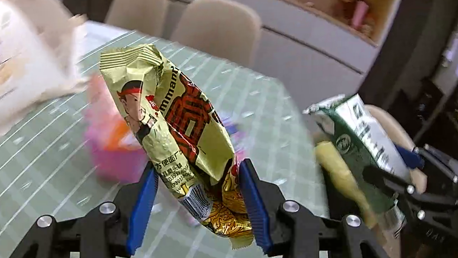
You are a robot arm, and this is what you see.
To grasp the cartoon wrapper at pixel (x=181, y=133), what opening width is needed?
43 millimetres
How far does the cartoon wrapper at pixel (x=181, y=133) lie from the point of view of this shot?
119 millimetres
